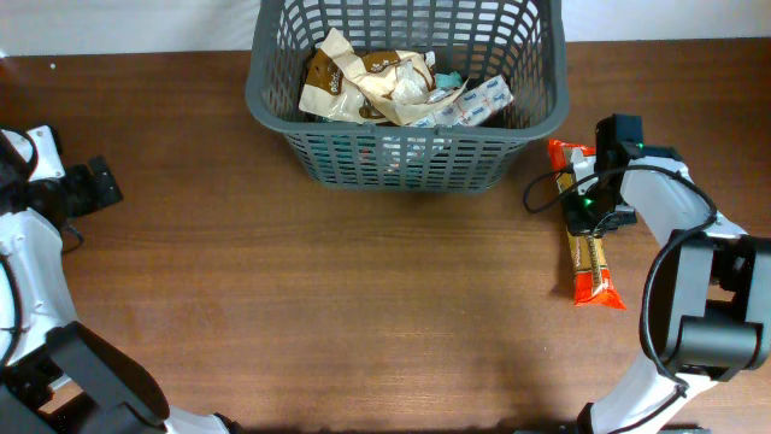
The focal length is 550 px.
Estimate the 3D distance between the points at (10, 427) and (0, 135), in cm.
35.7
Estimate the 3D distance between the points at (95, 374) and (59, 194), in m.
0.330
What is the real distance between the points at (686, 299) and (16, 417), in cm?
55.8
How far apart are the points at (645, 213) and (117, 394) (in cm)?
55.7
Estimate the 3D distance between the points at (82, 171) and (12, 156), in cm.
10.5
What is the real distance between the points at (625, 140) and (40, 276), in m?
0.704
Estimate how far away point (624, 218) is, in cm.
84.3
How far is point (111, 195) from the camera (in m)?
0.754
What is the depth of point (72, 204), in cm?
70.5
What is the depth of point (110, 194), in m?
0.754
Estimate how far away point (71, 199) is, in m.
0.702
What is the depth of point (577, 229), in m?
0.840
